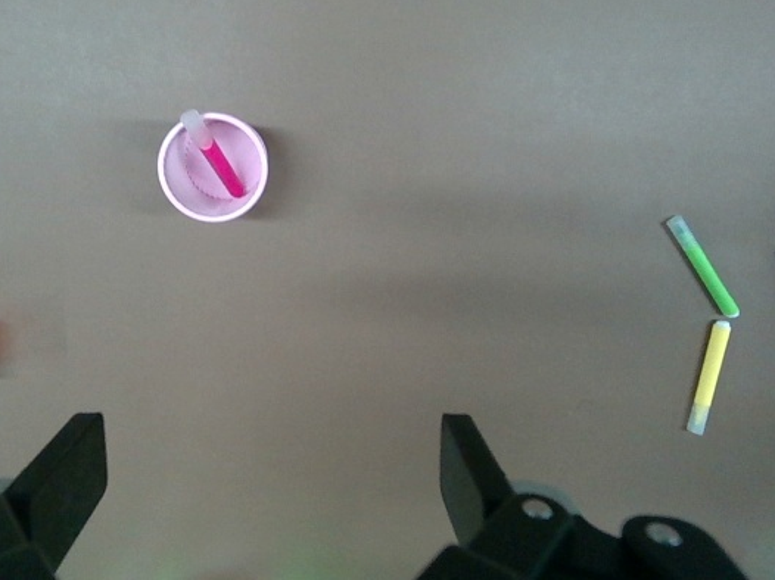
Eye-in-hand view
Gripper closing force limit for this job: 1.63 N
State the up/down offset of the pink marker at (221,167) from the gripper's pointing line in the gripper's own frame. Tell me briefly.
About 9.0 centimetres up.
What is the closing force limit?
The closing force limit is 1.63 N.
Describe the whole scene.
A plain grey-brown surface is seen from above, with a light pink round cup holding a pink marker-like stick at the upper left. A green stick and a yellow stick, each with a pale end, lie near the right edge. Two black gripper fingers reach in from the bottom.
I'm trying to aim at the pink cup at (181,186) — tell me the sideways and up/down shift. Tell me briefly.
Approximately 10.6 centimetres to the left and 7.3 centimetres up.
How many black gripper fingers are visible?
Two
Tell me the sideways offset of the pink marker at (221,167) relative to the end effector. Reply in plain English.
Roughly 6.5 centimetres to the left for the pink marker at (221,167).
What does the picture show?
A gripper's view of a plain surface with a pink cup containing a pink marker-like stick, plus green and yellow sticks to the right.
